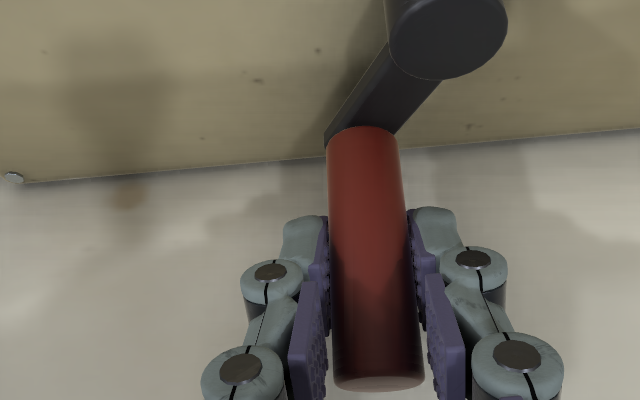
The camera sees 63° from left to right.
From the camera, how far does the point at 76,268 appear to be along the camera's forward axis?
193mm

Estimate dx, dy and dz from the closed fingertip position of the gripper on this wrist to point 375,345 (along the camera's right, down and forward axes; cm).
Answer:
(-0.1, 1.2, -1.9)

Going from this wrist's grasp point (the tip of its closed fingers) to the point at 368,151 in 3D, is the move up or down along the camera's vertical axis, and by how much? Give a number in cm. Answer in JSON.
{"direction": "up", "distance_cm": 3.4}

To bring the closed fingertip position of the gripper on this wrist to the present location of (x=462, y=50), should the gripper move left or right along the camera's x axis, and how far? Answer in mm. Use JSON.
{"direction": "right", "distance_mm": 21}

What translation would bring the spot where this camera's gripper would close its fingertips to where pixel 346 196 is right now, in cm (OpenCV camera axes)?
(-0.7, -2.2, 0.2)

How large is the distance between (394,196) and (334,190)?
1.7cm

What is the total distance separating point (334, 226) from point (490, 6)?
6.5cm

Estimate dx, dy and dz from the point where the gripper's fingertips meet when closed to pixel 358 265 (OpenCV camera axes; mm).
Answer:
(-4, -5, -9)

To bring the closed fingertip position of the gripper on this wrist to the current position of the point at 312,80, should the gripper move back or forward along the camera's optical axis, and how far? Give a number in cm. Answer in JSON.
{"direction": "forward", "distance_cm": 2.5}

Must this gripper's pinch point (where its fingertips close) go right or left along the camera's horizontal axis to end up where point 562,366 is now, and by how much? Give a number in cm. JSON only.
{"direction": "right", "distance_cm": 2.7}

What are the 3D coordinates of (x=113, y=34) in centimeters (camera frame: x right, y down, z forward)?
(-5.8, -4.6, 14.6)

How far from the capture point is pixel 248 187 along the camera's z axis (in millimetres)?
201

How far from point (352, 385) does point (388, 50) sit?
83 millimetres

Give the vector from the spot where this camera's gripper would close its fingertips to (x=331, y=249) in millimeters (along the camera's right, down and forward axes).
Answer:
(-11, -8, 1)

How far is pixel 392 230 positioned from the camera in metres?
0.135

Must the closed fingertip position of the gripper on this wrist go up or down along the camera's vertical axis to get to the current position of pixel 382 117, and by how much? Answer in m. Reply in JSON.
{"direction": "up", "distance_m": 0.045}

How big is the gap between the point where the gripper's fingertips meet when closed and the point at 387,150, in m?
0.037

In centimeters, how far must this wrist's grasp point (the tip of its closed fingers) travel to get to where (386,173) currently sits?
2.9

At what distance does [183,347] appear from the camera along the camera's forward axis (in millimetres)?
173

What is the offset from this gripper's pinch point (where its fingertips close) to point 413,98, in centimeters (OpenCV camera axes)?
(1.2, -4.9, 0.6)
